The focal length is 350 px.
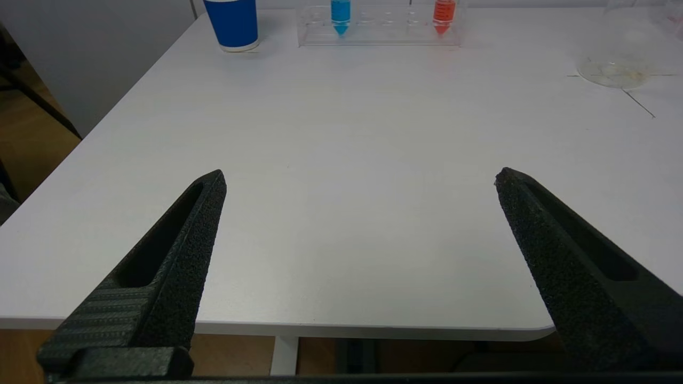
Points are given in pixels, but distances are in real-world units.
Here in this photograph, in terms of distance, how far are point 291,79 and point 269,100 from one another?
0.189 ft

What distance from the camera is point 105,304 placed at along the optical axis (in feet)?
0.234

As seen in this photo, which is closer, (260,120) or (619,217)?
(619,217)

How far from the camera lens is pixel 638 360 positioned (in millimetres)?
62

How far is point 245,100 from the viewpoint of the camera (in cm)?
40.8

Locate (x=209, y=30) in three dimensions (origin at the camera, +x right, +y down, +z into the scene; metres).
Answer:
(-0.217, -0.269, 0.578)

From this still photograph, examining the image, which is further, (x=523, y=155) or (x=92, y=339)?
(x=523, y=155)

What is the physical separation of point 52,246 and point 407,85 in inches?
15.27

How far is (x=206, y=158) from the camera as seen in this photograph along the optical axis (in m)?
0.333

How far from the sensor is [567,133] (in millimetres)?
347

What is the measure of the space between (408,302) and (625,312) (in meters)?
0.168

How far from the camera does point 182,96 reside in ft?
1.376

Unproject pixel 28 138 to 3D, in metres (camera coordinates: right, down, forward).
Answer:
(-1.500, -0.247, 1.649)

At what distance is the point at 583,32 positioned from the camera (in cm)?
53.2

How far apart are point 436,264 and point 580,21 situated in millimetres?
576

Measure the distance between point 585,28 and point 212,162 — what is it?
0.608 metres

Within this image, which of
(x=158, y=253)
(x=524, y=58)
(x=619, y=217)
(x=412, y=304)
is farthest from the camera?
(x=524, y=58)

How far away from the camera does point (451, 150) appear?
33.2cm

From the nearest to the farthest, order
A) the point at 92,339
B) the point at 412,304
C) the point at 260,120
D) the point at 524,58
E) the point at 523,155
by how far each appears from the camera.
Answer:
the point at 92,339
the point at 412,304
the point at 523,155
the point at 260,120
the point at 524,58

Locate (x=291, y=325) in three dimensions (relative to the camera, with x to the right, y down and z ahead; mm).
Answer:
(-29, 86, 217)

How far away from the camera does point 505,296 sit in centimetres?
22.5

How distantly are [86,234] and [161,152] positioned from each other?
0.105 m

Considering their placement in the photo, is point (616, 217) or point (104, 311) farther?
point (616, 217)
